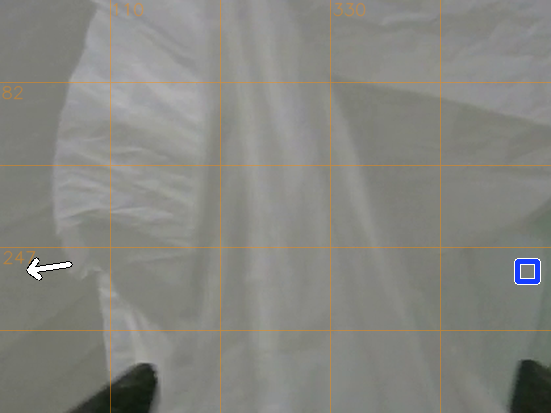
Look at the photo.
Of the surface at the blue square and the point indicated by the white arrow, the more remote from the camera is the point indicated by the white arrow.
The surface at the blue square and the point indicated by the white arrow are 32.6 centimeters apart.
